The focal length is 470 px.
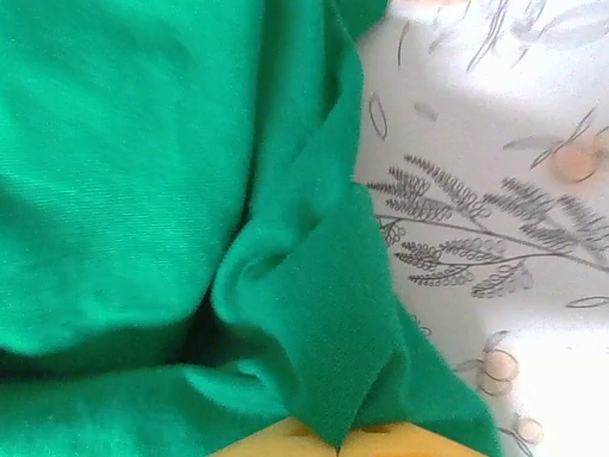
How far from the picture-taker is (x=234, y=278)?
4.61 inches

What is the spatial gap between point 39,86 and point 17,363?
0.066m

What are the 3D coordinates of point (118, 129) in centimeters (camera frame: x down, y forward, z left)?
(-2.2, 10.9, 4.2)

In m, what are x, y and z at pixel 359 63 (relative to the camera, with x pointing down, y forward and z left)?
(-0.045, 0.129, -0.015)

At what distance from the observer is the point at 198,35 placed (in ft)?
0.356

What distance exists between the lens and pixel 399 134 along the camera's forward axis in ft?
0.445

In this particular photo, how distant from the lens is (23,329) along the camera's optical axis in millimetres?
110

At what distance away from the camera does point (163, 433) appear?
0.110 meters

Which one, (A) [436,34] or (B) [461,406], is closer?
(B) [461,406]

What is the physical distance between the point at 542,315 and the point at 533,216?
0.028 metres

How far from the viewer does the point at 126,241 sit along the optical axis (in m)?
0.113

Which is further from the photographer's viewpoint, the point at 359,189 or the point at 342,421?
the point at 359,189

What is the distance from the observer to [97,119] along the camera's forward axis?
10.8 centimetres

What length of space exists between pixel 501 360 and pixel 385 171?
0.210ft

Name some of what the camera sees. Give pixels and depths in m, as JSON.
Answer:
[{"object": "t-shirt", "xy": [91, 156], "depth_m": 0.109}]

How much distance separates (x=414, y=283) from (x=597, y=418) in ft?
0.204

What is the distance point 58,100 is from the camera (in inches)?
4.17
